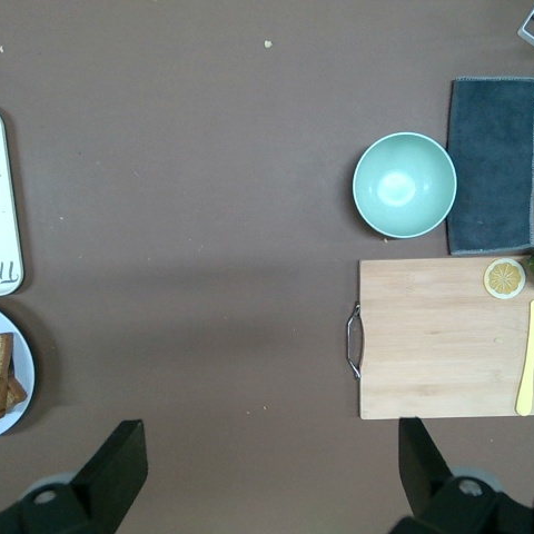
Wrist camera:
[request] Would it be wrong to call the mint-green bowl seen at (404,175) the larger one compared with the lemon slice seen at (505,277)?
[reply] No
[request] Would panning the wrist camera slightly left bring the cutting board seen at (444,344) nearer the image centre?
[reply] No
